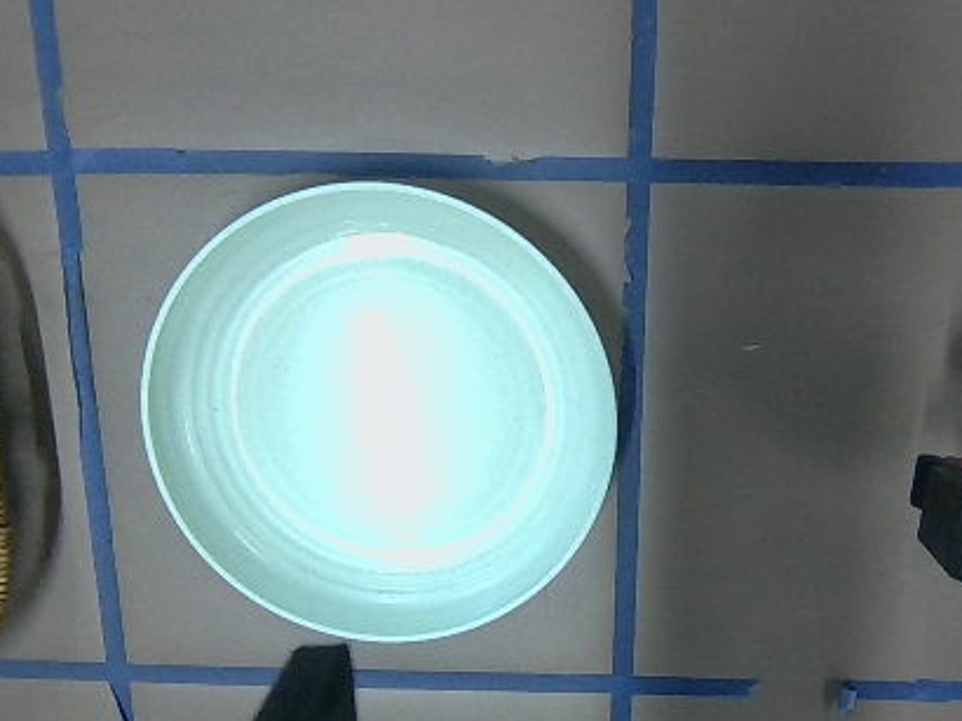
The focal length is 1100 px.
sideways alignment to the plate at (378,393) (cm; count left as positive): 11.4
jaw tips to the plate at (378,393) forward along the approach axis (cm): 31.0
